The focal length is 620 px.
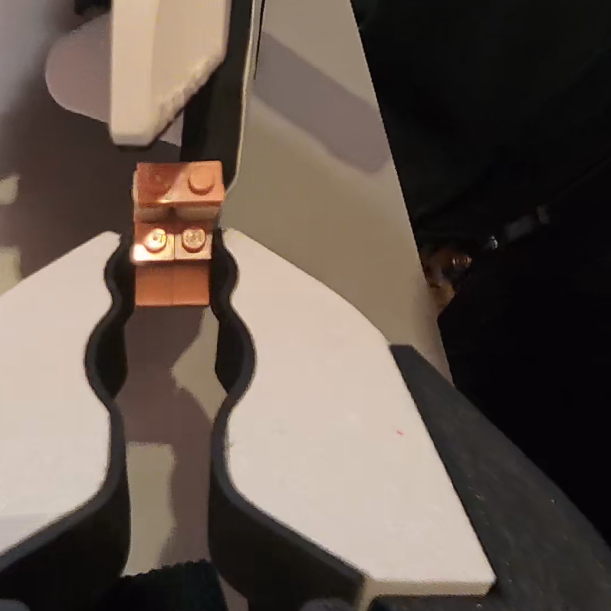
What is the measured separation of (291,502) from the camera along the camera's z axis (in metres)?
0.07

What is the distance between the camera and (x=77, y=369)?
0.08m

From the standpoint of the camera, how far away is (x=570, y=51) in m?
0.26

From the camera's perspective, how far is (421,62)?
32.0 cm

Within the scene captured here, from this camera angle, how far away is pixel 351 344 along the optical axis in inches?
3.85

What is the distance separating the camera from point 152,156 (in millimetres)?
255
